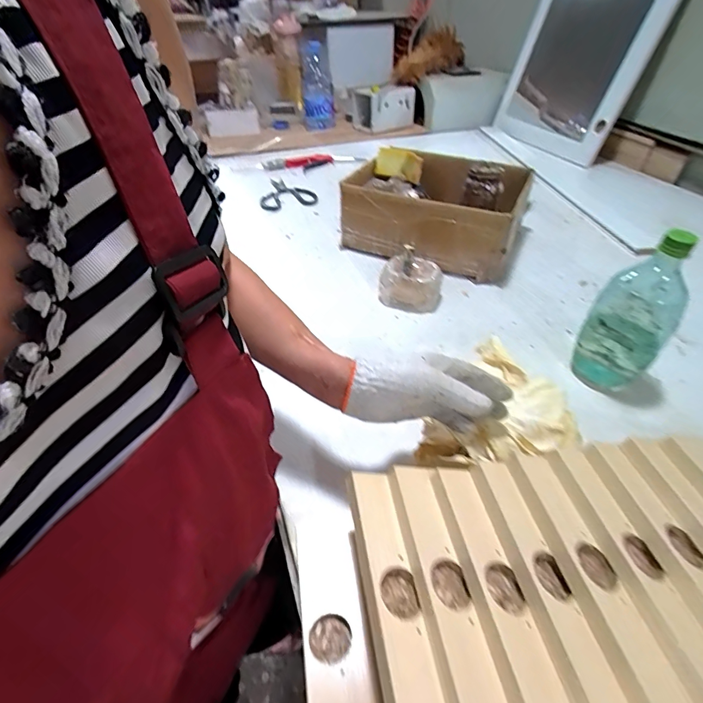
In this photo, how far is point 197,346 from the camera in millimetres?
188

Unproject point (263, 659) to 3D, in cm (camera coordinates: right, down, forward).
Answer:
(-22.5, 78.4, 101.6)

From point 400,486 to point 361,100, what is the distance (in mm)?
1501

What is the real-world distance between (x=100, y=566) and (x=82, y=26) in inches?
8.19

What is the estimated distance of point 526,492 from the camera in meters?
0.347

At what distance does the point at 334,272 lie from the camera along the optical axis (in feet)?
2.531

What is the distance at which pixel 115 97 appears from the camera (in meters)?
0.150

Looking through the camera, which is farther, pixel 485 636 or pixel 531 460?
pixel 531 460

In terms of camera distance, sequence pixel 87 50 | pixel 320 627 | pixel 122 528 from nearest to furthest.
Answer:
pixel 87 50 < pixel 122 528 < pixel 320 627

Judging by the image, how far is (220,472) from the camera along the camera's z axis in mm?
212

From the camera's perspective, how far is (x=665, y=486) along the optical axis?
0.349 meters

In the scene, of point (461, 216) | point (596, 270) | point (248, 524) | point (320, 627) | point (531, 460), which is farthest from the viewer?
point (596, 270)

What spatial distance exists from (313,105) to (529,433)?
1.396m

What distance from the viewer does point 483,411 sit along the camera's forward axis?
0.348m

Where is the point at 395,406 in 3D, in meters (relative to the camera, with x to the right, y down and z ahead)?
(0.039, 0.048, 0.351)

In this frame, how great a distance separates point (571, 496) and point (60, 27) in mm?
429

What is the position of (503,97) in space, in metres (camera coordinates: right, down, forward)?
(0.557, -0.929, 1.463)

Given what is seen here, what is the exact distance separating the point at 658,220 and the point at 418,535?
93.5 cm

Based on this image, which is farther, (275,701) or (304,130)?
(304,130)

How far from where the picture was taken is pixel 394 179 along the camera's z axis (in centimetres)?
80.5

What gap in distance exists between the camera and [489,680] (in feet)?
0.838

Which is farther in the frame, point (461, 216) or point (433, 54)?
point (433, 54)

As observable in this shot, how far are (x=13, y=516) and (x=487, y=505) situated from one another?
31.5 centimetres
